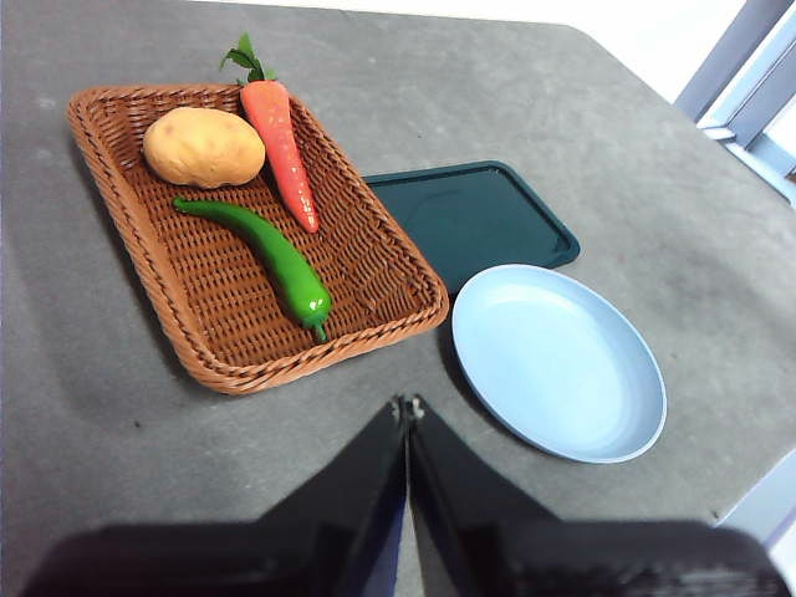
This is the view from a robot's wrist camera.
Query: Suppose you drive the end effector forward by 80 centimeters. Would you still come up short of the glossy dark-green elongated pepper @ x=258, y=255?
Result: No
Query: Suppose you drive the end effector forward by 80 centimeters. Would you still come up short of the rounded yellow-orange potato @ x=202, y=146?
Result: No
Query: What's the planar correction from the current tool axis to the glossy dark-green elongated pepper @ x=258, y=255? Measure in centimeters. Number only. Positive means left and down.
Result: [+12.0, +5.4]
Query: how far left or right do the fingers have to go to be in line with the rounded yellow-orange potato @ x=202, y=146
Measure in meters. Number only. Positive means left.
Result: +0.161
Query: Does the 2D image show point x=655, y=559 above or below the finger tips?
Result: Below
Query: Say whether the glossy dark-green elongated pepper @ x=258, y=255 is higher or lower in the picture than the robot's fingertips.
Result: Higher
